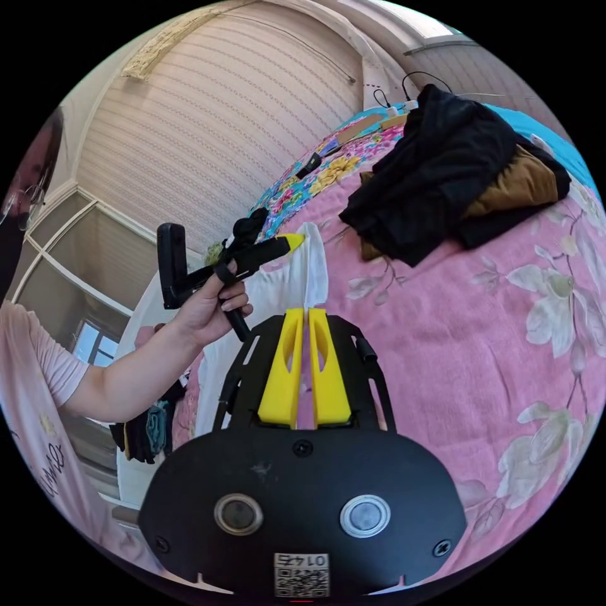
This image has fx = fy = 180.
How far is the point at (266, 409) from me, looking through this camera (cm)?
around 6.0 cm

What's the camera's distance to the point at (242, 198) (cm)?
around 126.3 cm

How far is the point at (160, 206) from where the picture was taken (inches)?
around 44.9 in

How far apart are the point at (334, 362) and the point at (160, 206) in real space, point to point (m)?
around 1.975 m

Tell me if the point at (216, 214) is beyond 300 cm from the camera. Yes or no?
no

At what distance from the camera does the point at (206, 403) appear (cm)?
around 38.1 cm

